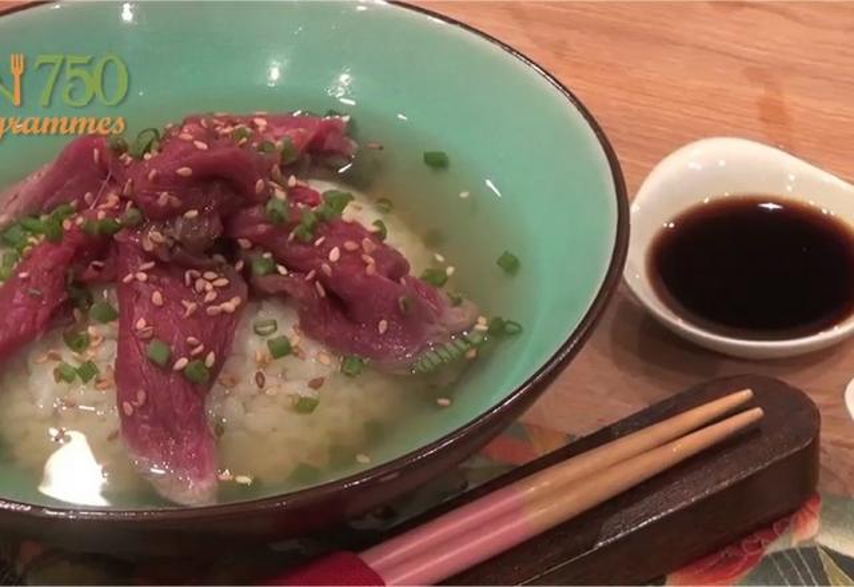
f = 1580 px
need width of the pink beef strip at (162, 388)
about 2.9 cm
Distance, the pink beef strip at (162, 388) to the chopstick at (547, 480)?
about 10.8 cm
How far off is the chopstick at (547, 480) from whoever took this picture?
about 42.2 cm
